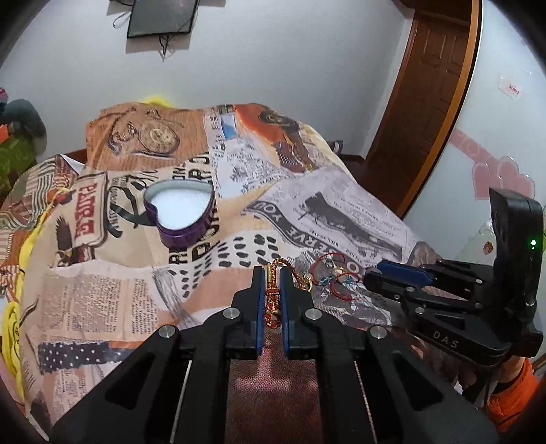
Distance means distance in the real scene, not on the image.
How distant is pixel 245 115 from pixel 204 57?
29.96 inches

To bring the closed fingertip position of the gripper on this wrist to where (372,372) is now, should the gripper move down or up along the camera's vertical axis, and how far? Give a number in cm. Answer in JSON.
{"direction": "down", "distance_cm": 1.8}

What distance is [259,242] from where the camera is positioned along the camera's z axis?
8.59 inches

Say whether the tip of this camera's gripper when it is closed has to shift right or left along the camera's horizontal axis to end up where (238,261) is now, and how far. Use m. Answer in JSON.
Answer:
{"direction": "left", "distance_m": 0.033}

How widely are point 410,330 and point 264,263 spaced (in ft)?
0.47

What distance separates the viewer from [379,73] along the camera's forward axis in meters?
1.49

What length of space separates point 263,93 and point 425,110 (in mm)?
1423

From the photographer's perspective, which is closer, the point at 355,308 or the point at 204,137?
the point at 355,308

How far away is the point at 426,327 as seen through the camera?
0.09 m

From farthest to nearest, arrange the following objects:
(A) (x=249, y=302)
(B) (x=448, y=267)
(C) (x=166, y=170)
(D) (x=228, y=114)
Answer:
(D) (x=228, y=114), (C) (x=166, y=170), (B) (x=448, y=267), (A) (x=249, y=302)

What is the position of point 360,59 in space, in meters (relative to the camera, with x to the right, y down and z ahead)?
(0.768, -1.413, 1.327)

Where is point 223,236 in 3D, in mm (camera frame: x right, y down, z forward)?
(-57, 19, 232)

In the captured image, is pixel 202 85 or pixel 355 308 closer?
pixel 355 308

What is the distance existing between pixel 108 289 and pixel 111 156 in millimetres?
393

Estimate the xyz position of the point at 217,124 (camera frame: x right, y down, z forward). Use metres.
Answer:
(-0.203, -0.343, 0.681)

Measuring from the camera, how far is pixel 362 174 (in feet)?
6.68

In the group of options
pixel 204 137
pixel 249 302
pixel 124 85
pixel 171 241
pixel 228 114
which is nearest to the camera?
pixel 249 302

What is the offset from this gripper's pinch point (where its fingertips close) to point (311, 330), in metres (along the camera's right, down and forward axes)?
(0.015, 0.008, -0.057)

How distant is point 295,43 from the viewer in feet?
3.61

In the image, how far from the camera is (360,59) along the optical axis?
52.24 inches

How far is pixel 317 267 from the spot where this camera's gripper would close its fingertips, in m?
0.09

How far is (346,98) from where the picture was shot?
5.252 ft

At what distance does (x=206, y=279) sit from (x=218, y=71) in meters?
1.40

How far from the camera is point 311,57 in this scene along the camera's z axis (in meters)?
1.22

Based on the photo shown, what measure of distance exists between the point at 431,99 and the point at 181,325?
2141mm

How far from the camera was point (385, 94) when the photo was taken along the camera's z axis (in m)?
1.66
